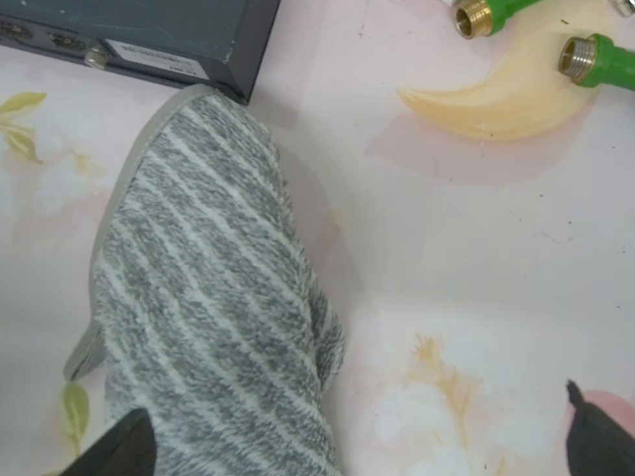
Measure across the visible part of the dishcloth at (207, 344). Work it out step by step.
Real span ≈ 14.0 cm
Endpoints: (66, 365), (339, 325)
Span in pixels = √((339 - 66)² + (365 - 325)²) = 276 px
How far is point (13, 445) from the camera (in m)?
0.214
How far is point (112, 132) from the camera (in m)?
0.254
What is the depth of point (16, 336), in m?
0.226
